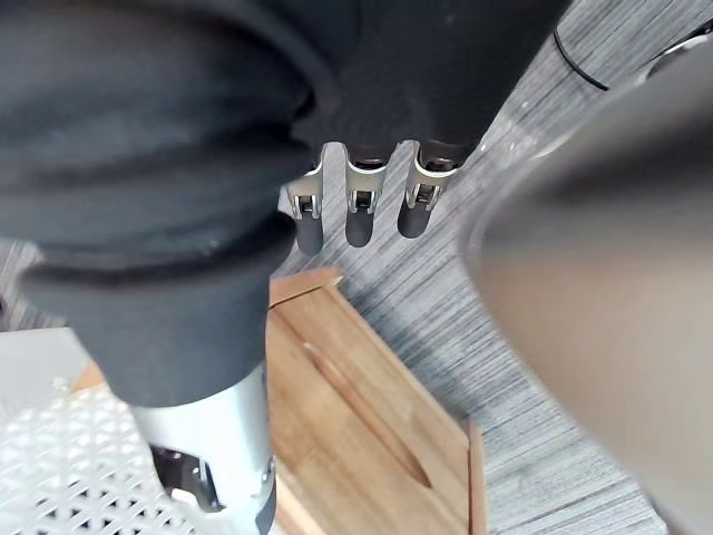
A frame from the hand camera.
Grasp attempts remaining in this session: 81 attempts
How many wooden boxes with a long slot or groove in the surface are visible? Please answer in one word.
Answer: One
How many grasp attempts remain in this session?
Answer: There are 81 grasp attempts remaining in this session.
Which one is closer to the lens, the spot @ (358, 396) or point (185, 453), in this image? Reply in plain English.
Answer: Out of the spot @ (358, 396) and point (185, 453), closest to the camera is point (185, 453).
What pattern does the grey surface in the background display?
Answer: The grey surface displays a pattern of fine, streaky parallel lines.
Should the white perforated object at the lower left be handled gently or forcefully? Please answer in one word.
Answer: Gently
